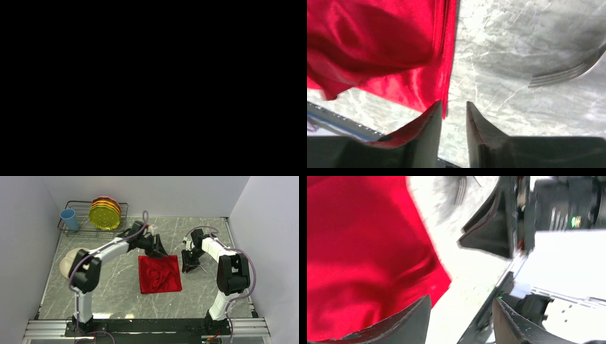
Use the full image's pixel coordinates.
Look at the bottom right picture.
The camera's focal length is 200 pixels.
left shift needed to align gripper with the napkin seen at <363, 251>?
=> Yes
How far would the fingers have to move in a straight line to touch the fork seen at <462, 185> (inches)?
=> Close to 9 in.
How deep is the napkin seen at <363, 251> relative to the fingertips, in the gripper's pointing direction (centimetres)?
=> Estimated 8 cm.
